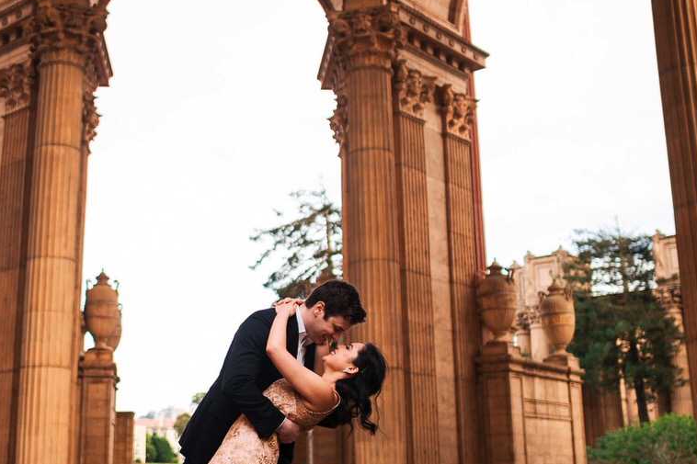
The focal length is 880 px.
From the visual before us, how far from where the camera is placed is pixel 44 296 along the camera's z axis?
62.4 feet

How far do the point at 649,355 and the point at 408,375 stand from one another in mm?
31608

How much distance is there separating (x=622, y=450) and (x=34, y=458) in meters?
26.2

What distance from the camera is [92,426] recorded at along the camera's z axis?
72.3 ft

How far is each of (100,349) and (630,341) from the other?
3350 centimetres

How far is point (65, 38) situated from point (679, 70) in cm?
1331

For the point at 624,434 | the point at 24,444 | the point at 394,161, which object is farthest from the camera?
the point at 624,434

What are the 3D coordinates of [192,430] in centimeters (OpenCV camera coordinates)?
(-64, 82, 360)

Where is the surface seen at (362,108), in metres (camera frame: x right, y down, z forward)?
(0.30, -2.96, 21.45)

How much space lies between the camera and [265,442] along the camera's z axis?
3532 millimetres

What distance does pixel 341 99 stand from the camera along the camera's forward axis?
2437cm

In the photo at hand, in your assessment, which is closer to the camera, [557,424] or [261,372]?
[261,372]

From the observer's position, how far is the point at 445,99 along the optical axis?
79.8 feet

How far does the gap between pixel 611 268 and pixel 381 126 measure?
112ft

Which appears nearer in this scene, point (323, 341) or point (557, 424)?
point (323, 341)

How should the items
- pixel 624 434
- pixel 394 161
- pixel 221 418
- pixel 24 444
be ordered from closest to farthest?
pixel 221 418 < pixel 24 444 < pixel 394 161 < pixel 624 434

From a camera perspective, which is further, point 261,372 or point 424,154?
point 424,154

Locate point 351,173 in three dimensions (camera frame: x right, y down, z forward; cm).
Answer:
(4, -144, 2174)

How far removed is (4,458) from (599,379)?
1422 inches

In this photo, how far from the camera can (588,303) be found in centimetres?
4951

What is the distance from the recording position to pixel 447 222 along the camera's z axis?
23708mm

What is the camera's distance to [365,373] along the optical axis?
143 inches

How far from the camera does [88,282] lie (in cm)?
2387
